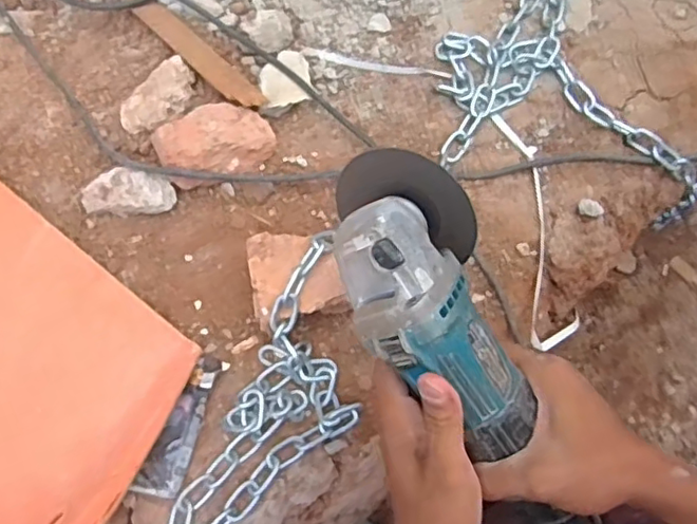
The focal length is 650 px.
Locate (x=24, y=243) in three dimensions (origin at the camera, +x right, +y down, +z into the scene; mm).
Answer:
(-306, -17, 618)

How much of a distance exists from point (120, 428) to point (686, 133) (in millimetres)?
642

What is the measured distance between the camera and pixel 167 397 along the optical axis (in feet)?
1.89

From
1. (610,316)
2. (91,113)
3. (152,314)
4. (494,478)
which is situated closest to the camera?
(494,478)

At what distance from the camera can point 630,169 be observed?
68.5 centimetres

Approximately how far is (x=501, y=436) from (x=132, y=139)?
452 mm

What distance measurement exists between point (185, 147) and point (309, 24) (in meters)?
0.20

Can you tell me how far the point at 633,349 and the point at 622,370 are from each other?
4.9cm

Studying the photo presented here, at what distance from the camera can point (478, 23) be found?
0.71 m

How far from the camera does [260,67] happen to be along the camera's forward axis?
0.67m

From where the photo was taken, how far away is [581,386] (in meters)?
0.42

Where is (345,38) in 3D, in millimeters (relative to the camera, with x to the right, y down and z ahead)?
(-3, -237, 693)

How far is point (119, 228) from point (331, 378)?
10.16 inches

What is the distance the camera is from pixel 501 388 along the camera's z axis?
406mm

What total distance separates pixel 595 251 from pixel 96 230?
1.648ft

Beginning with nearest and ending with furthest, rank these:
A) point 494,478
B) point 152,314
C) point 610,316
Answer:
point 494,478
point 152,314
point 610,316

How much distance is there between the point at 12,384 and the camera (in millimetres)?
606

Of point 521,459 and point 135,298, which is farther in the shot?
point 135,298

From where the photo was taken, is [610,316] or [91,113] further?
[610,316]

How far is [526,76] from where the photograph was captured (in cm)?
69.1

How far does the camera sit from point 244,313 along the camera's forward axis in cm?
63.1

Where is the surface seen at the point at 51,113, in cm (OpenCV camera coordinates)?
(-30.6, -15.3, 67.3)

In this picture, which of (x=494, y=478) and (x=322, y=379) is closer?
(x=494, y=478)
